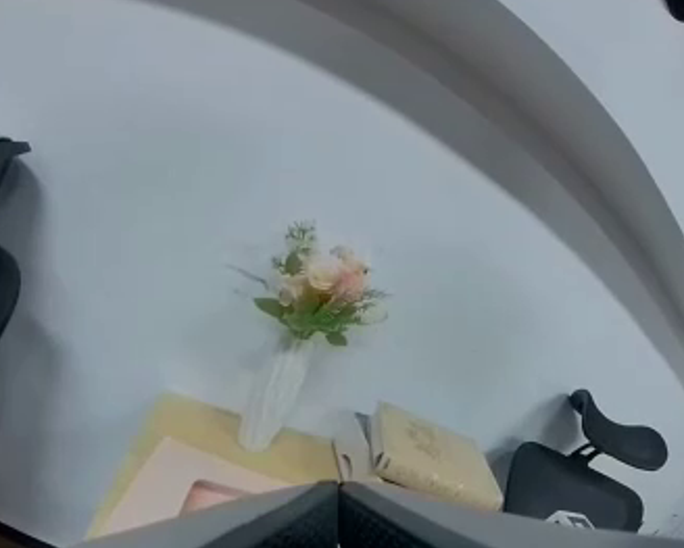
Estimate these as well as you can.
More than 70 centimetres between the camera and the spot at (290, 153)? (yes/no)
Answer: no
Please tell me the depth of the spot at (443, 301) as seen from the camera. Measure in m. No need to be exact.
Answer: The spot at (443, 301) sits about 0.59 metres away.
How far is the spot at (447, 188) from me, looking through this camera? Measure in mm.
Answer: It's roughly 553 millimetres from the lens.
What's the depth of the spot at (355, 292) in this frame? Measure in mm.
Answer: Roughly 394 millimetres from the viewpoint.
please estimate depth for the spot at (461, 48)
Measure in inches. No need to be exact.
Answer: Approximately 19 inches.
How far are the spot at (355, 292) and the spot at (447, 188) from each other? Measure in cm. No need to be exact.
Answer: approx 29 centimetres
